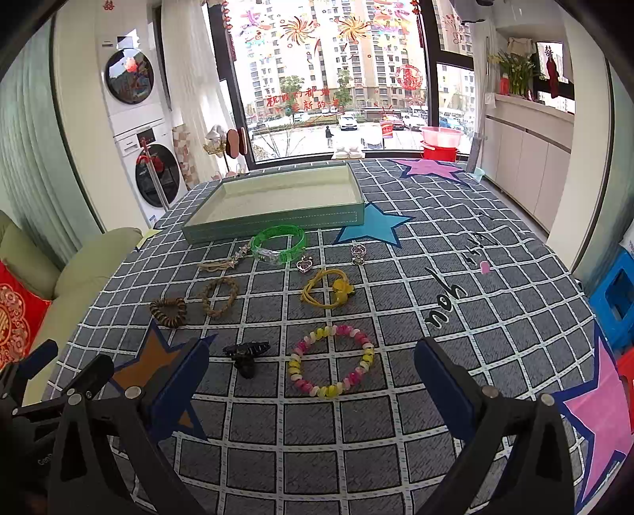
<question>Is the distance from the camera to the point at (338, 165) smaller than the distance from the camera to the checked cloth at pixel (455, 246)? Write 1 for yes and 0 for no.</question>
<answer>0</answer>
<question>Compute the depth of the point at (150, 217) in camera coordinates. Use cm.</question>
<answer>142 centimetres</answer>
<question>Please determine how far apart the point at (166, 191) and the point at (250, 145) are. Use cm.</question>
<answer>93 centimetres</answer>
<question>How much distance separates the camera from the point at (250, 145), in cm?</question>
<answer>206 centimetres</answer>
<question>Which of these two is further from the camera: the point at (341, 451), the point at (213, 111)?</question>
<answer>the point at (213, 111)</answer>
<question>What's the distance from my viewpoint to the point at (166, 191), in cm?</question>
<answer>156 centimetres</answer>
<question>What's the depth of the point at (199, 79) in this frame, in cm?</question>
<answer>145 centimetres</answer>
